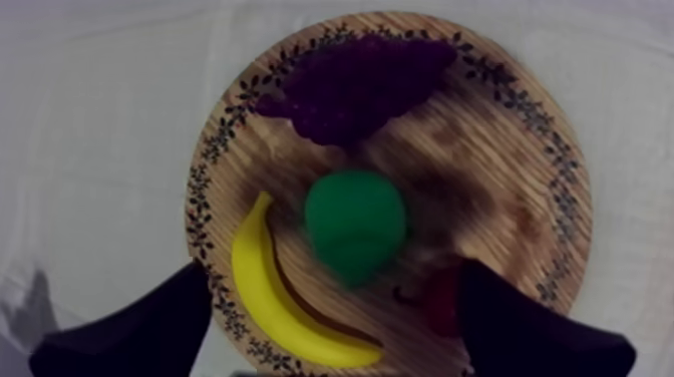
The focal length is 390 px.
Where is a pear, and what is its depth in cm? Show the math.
Position in the image: (356, 226)
Edges: (316, 182), (392, 259)
Apparent span = √((392 - 316)² + (259 - 182)²) = 108 px
Actual span ≈ 6.4 cm
Depth = focal length × actual span / apparent span = 390 × 6.4 / 108 = 23.1 cm
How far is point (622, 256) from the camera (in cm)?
23.5
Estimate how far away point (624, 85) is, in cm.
22.6
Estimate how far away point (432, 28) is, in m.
0.245
